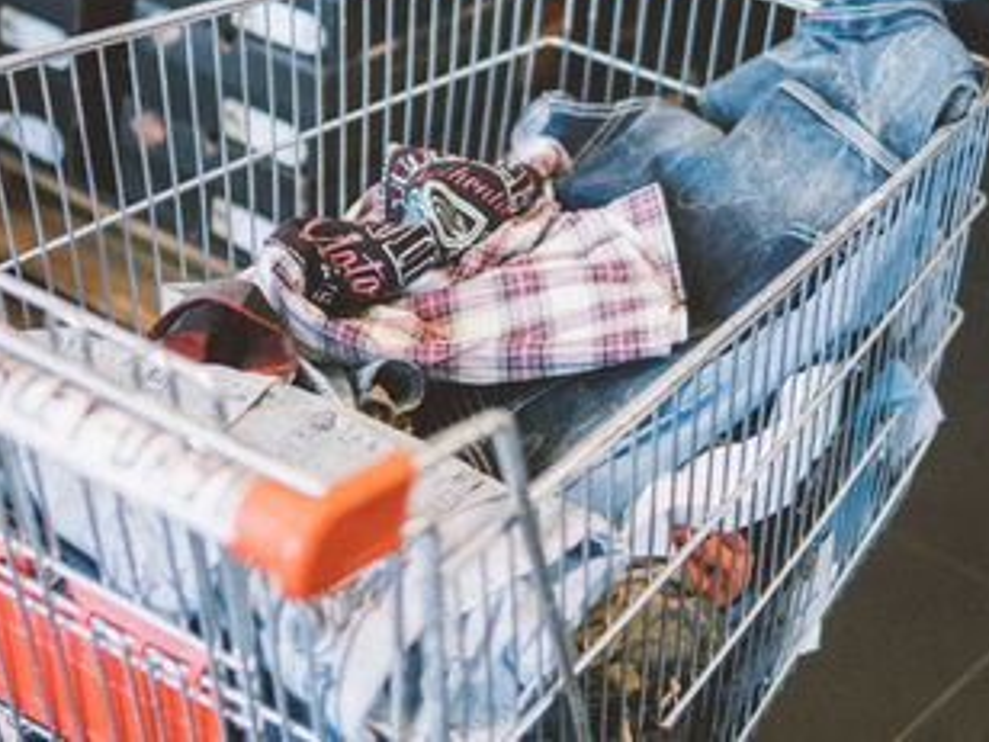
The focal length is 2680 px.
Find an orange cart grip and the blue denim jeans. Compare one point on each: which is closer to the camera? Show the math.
Orange cart grip: at (325, 525), depth ≈ 132.6 cm
Blue denim jeans: at (775, 136), depth ≈ 193.7 cm
Comparison: 132.6 < 193.7
Closer to the camera: orange cart grip
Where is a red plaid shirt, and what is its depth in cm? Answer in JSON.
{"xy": [518, 300], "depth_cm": 184.5}
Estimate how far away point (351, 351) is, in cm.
180.1
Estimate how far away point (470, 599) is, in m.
1.551
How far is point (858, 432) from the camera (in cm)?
187.5
